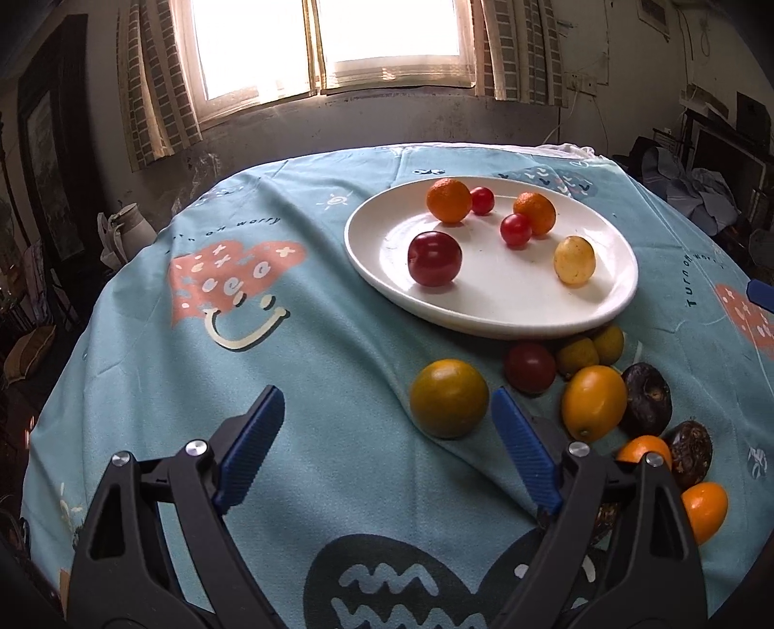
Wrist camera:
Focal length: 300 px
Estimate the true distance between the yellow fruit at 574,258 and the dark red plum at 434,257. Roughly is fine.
roughly 11 cm
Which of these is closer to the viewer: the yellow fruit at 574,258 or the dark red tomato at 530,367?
The dark red tomato is closer.
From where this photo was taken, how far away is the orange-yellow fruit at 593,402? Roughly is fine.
Roughly 11 cm.
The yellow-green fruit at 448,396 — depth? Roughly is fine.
The camera is 12 cm from the yellow-green fruit at 448,396.
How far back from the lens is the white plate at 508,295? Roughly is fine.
I'd estimate 21 cm.
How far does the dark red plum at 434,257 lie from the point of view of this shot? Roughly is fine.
Close to 20 cm.
